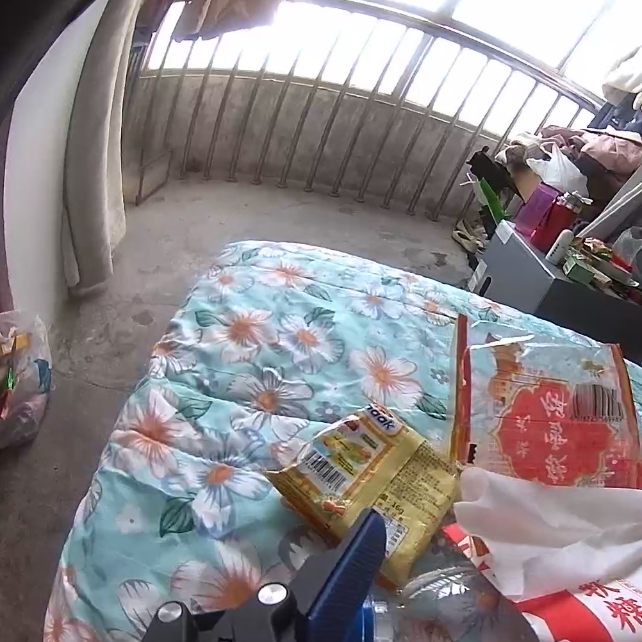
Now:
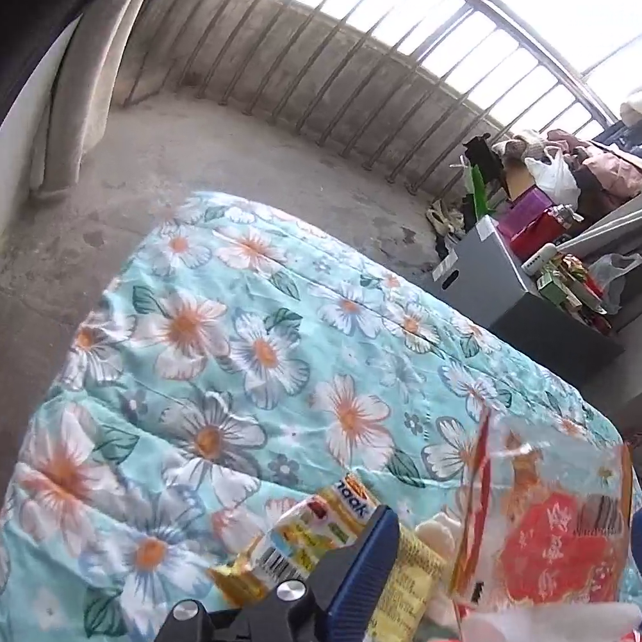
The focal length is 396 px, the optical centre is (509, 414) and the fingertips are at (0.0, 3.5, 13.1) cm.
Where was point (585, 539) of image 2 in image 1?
[585, 424]
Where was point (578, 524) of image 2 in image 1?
[574, 410]
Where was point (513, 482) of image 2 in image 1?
[496, 369]
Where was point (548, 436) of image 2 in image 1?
[532, 338]
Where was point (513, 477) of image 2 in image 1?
[495, 366]
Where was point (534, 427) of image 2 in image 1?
[517, 333]
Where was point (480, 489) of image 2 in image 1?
[464, 370]
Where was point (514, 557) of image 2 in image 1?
[514, 439]
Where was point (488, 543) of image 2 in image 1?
[483, 420]
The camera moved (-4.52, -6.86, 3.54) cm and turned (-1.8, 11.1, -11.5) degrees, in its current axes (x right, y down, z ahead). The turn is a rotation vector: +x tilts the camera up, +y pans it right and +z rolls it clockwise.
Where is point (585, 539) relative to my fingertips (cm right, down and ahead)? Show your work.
Match in image 1: (585, 424)
Lens distortion: small
Corrected for the turn = (585, 424) rotated by (1.8, -11.1, 11.5) degrees = (506, 419)
Parallax in y = 419 - 539 = -120 px
Pixels from centre = 419 - 414 = 5 px
Depth = (focal length × move down - pixels from centre × move ahead) / parallax = (396 × (-6.86) - 5 × 3.54) / (-120) = (-2716.56 - 17.7) / (-120) = -2734.26 / (-120) = 22.8 cm
Right of the camera ≈ 4.6 cm
Down from the camera ≈ 7.5 cm
Offset = (right, down, depth) - fingertips = (4.6, 7.5, 22.8) - (0.0, 3.5, 13.1) = (4.6, 4.0, 9.7) cm
Is that point where the fingertips would close? no
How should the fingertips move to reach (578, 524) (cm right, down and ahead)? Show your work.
Match in image 1: (574, 410)
Lens distortion: small
Corrected for the turn = (574, 410) rotated by (1.8, -11.1, 11.5) degrees = (498, 403)
Parallax in y = 403 - 524 = -121 px
Pixels from centre = 403 - 414 = -11 px
Depth = (focal length × move down - pixels from centre × move ahead) / parallax = (396 × (-6.86) - (-11) × 3.54) / (-121) = (-2716.56 - (-38.94)) / (-121) = -2677.62 / (-121) = 22.1 cm
Right of the camera ≈ 4.0 cm
Down from the camera ≈ 6.4 cm
Offset = (right, down, depth) - fingertips = (4.0, 6.4, 22.1) - (0.0, 3.5, 13.1) = (4.0, 2.9, 9.0) cm
Is that point where the fingertips would close? no
